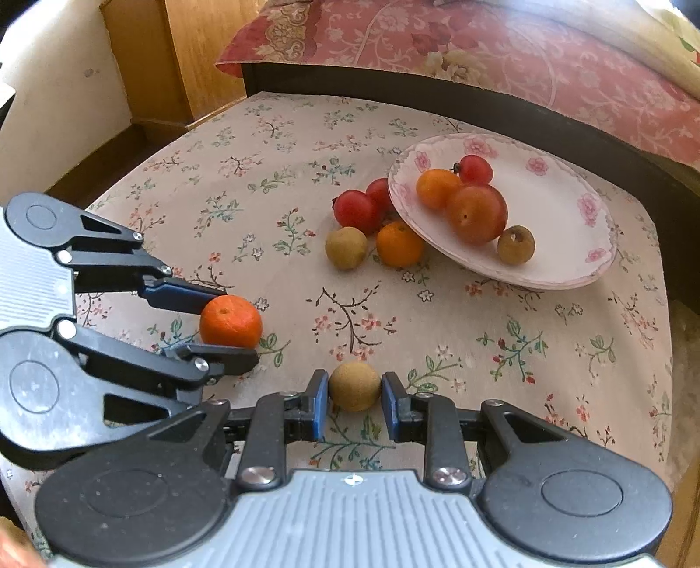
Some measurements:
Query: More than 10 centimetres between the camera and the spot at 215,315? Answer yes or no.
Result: yes
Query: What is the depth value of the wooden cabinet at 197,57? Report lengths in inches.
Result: ~24 inches
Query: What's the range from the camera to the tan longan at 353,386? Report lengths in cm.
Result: ~14 centimetres
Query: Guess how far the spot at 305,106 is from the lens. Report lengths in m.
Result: ~0.39 metres
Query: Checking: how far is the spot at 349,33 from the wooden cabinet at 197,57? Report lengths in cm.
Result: ~56 centimetres
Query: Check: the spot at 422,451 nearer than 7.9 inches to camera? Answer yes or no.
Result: yes
